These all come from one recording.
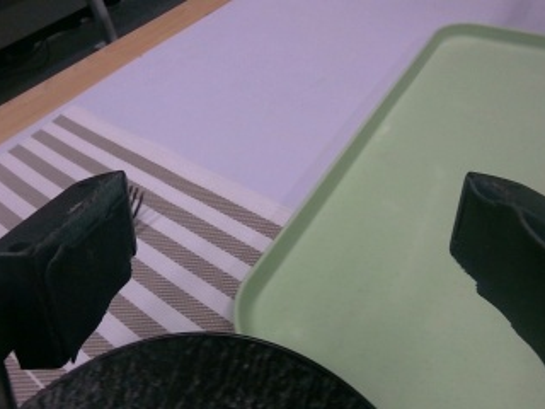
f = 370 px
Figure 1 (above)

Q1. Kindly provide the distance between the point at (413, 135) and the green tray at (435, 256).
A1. about 106 millimeters

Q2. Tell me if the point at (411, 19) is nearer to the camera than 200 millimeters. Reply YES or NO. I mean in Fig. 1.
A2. NO

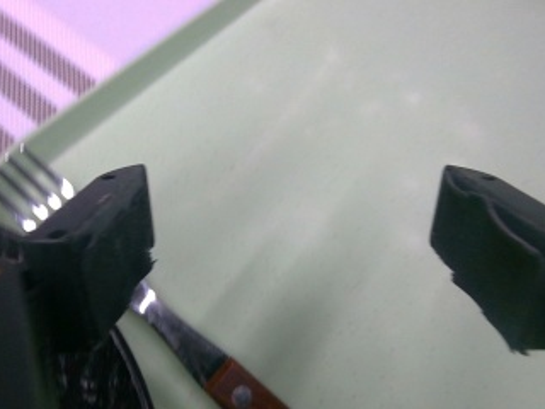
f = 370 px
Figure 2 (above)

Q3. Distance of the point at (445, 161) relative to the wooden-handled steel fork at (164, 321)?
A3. about 139 millimeters

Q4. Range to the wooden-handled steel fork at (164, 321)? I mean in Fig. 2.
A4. about 127 millimeters

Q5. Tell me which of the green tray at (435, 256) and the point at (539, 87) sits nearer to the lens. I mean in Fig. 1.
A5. the green tray at (435, 256)

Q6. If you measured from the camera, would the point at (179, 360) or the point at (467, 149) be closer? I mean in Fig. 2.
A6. the point at (179, 360)

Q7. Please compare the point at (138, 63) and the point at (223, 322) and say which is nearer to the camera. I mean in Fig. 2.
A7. the point at (223, 322)

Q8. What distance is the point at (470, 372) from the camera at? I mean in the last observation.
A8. about 129 millimeters

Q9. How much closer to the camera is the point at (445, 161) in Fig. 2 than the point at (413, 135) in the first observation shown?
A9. 108 millimeters

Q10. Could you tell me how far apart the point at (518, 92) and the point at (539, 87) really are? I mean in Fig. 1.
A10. about 19 millimeters

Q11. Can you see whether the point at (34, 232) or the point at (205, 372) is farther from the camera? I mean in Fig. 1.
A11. the point at (205, 372)

